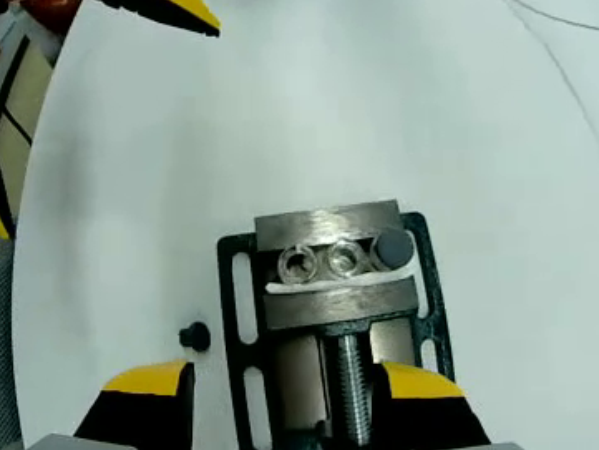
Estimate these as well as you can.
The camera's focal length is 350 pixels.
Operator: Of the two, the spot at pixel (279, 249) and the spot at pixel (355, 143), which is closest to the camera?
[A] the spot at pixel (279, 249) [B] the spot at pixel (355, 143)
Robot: A
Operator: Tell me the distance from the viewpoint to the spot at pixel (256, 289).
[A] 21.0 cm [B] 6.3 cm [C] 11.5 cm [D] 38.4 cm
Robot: A
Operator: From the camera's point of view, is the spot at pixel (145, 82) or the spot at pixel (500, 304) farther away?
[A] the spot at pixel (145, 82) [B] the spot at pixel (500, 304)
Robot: A
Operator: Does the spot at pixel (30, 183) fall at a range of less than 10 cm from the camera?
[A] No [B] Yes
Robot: A
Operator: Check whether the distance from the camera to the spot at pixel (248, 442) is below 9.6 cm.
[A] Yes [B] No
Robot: B
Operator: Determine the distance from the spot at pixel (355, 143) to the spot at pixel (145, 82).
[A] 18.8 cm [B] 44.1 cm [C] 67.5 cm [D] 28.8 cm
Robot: A
